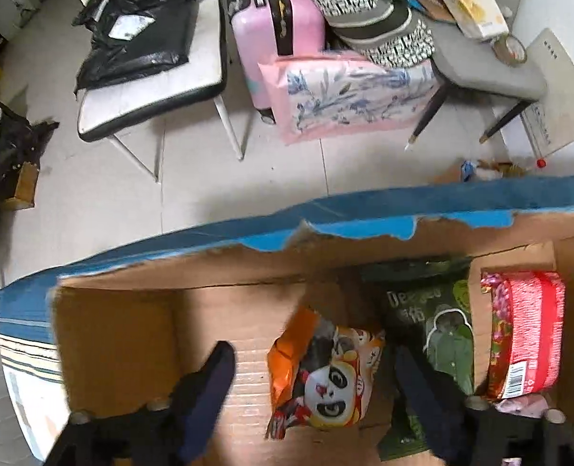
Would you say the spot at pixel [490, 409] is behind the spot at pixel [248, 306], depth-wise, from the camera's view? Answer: no
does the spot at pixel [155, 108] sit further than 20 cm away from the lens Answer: yes
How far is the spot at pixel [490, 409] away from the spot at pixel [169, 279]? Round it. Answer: 14 cm
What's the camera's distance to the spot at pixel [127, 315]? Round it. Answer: 13 cm
